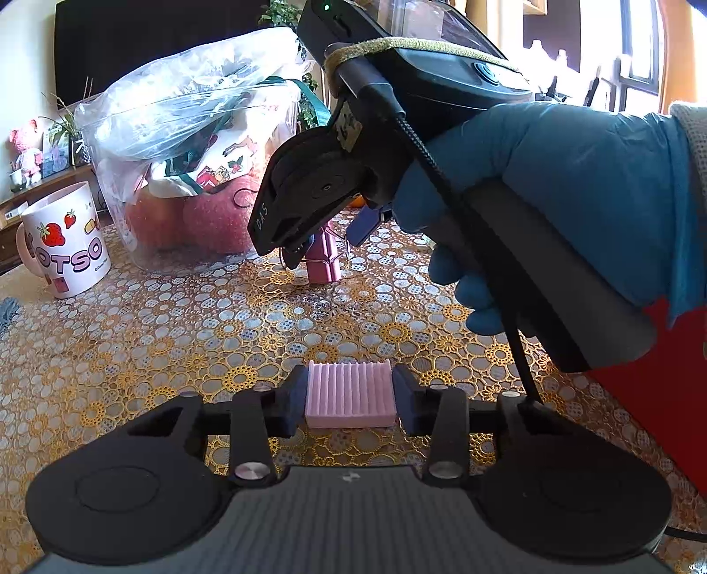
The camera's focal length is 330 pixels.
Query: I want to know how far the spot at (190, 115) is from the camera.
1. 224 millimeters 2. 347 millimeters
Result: 1. 224 millimeters
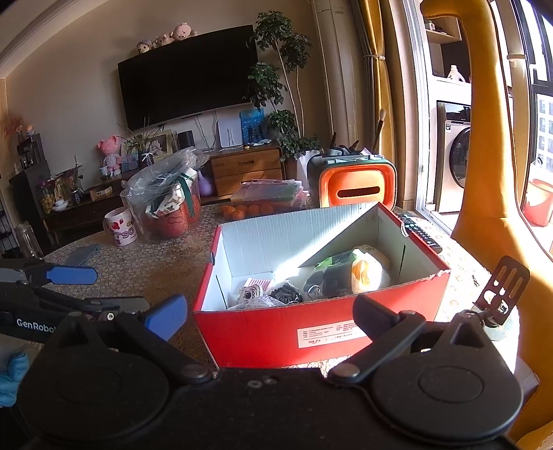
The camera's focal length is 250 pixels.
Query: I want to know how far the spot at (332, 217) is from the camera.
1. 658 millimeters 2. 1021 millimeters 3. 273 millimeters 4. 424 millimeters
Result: 4. 424 millimeters
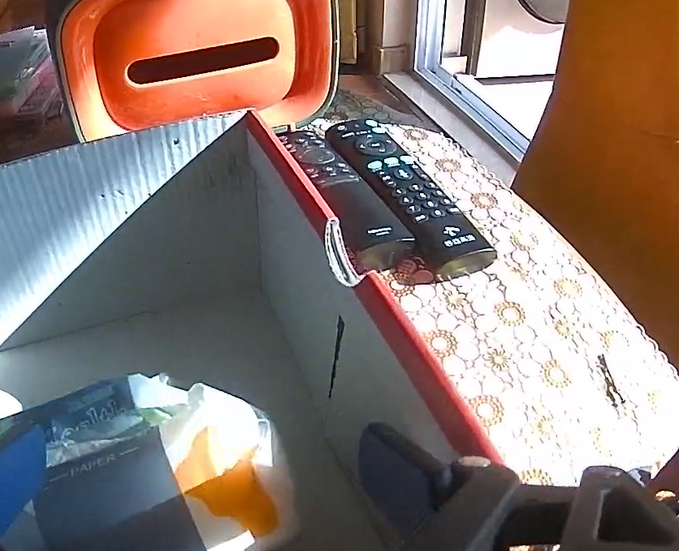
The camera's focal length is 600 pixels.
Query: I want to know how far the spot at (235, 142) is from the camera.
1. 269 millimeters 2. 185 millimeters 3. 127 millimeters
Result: 1. 269 millimeters
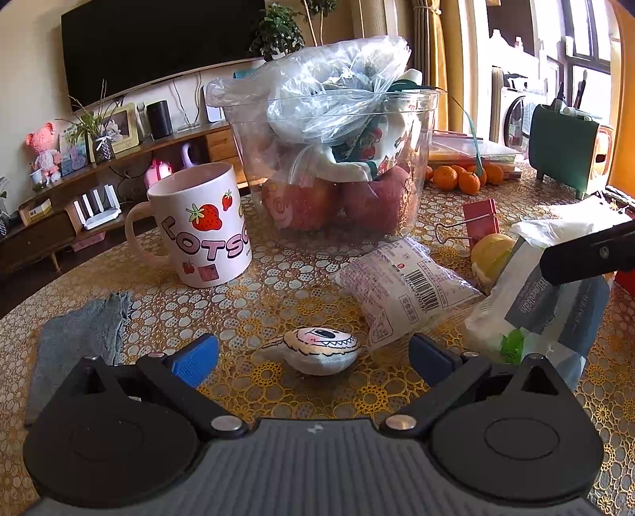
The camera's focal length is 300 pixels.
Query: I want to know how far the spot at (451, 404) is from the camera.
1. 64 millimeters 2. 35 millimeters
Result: 1. 64 millimeters
